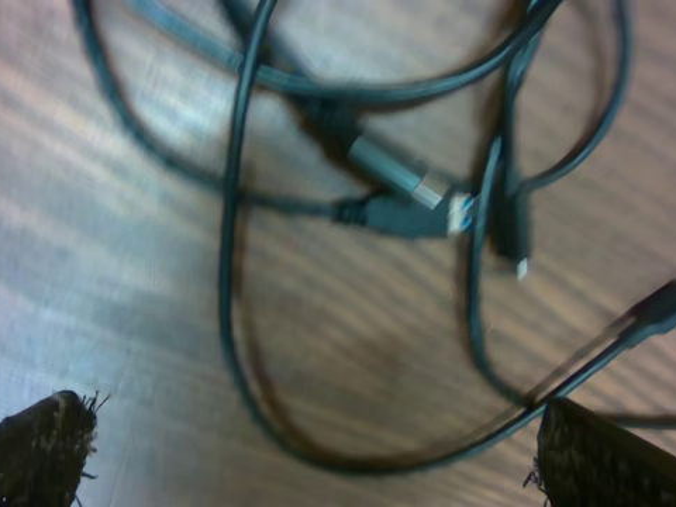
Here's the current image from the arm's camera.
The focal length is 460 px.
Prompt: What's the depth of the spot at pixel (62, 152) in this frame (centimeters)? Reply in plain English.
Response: The z-distance from the camera to the spot at pixel (62, 152) is 12.9 centimeters.

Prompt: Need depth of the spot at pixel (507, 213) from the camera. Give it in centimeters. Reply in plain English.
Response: The camera sees the spot at pixel (507, 213) at a depth of 14.9 centimeters.

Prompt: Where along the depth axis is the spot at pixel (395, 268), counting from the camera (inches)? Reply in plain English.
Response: The estimated depth of the spot at pixel (395, 268) from the camera is 6.1 inches.

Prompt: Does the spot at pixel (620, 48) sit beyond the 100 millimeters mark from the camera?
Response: Yes.

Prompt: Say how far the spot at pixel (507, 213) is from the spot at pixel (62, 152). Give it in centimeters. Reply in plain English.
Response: The direct distance between the spot at pixel (507, 213) and the spot at pixel (62, 152) works out to 13.7 centimeters.

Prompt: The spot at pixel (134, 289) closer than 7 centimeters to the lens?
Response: No.

